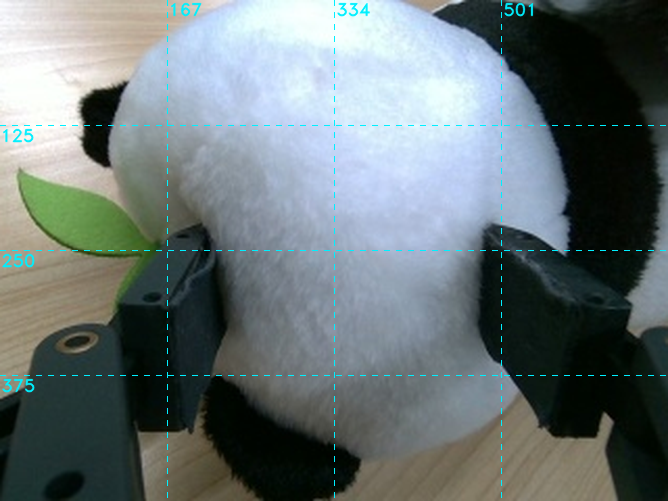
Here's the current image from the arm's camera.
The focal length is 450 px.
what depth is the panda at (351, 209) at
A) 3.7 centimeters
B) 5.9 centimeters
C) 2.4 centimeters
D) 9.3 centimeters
D
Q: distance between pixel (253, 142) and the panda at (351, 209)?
2.4 centimeters
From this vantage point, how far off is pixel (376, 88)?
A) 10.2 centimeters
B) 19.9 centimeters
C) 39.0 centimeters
A
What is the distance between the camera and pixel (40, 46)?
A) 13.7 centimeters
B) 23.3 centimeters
B
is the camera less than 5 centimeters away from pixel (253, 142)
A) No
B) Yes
A
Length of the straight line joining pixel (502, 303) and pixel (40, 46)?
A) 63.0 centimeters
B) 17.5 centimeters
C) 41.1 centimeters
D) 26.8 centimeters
D
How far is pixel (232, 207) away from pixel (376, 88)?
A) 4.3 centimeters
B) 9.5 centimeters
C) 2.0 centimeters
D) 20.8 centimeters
A
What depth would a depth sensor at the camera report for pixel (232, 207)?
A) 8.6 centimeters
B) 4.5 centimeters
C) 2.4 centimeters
A
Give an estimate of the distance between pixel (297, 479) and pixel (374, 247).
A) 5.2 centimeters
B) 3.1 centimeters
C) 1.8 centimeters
A
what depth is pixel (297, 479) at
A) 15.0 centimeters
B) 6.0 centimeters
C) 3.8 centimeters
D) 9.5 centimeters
D
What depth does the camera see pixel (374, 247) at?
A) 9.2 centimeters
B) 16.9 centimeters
A
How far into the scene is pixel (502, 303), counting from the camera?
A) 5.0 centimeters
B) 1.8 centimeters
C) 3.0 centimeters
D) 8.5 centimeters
D
